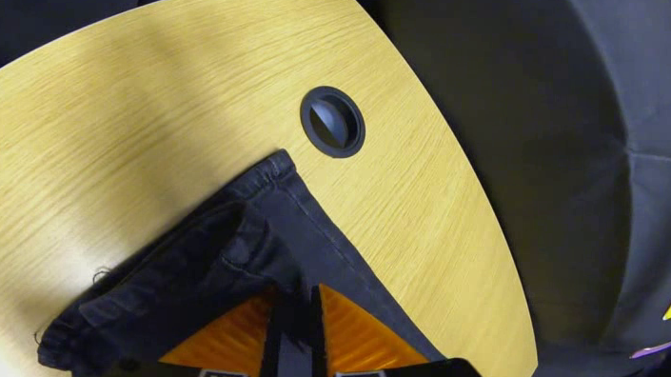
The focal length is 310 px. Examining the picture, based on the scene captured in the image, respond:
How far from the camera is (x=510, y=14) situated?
18.0 centimetres

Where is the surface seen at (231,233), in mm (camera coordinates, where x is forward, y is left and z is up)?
(128, 45, -23)

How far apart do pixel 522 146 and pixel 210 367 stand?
0.31m

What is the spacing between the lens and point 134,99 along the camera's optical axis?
0.381 ft

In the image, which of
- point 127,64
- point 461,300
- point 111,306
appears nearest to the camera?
point 111,306

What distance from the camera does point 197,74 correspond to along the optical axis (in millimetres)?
140

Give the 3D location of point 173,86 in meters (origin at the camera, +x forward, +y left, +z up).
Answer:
(0.130, 0.081, 0.058)

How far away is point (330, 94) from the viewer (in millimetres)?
199

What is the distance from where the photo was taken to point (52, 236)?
8.3cm

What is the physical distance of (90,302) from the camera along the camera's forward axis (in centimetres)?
8.3

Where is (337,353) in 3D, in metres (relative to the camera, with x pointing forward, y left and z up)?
(0.088, -0.002, -0.062)

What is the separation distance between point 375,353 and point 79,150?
0.15 meters

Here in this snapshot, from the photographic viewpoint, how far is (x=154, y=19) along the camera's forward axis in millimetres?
126

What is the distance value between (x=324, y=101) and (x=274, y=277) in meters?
0.13

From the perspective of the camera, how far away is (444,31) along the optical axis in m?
0.23

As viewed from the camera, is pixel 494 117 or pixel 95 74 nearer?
pixel 95 74

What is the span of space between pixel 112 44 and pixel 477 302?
0.39 m

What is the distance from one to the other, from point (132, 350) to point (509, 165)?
35.2cm

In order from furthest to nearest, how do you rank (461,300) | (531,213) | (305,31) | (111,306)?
(531,213)
(461,300)
(305,31)
(111,306)

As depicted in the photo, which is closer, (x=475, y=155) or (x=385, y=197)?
(x=385, y=197)

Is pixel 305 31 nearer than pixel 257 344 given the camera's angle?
No

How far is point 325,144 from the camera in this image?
18.9cm

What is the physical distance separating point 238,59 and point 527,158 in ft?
0.93
